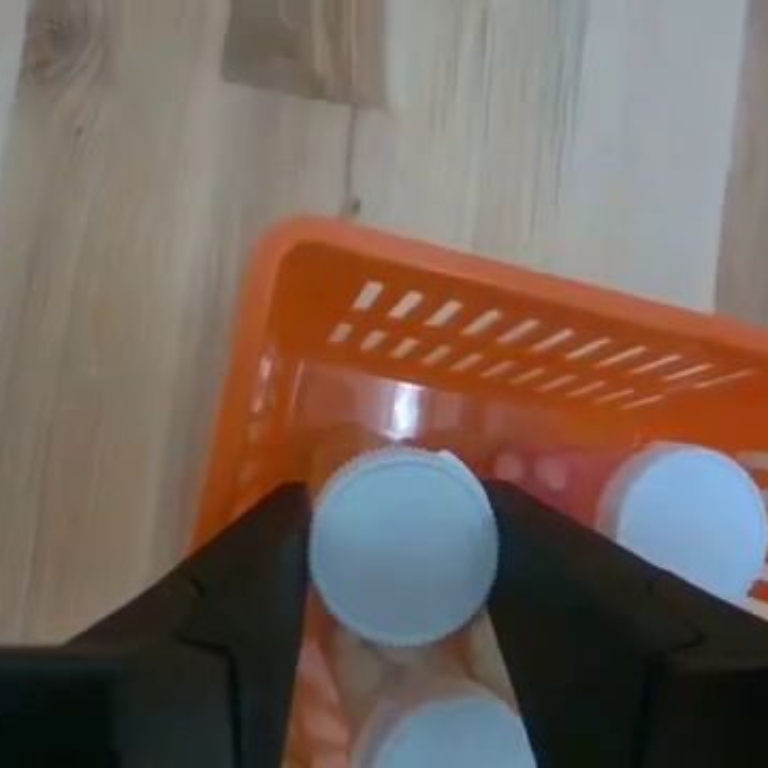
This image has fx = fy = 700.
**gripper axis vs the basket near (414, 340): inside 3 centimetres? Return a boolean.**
true

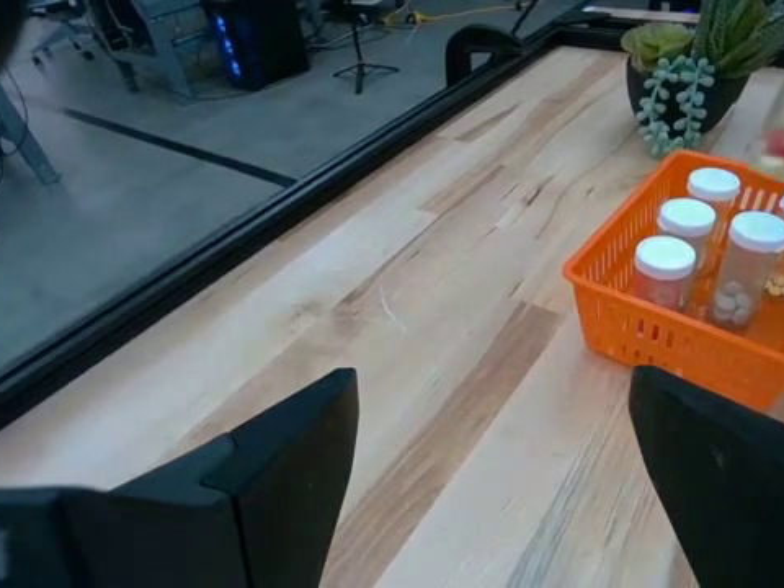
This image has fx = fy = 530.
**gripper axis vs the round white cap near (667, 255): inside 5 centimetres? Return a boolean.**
false

